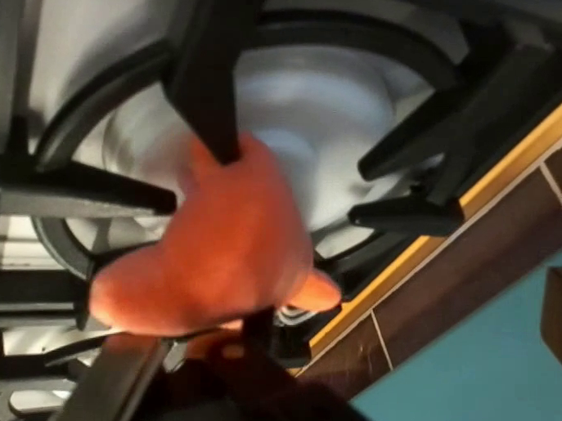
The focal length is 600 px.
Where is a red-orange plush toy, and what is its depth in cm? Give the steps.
Pixel: (225, 267)
Endpoints: (190, 162), (219, 326)
Size in pixels = √((219 − 190)² + (326 − 162)²) = 167 px
Physical size ≈ 3.6 cm
Distance from the camera = focal length × physical size ÷ size in pixels = 600 × 3.6 ÷ 167 = 12.9 cm
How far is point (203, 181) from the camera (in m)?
0.130
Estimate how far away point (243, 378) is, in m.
0.107
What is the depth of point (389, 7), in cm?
11.8
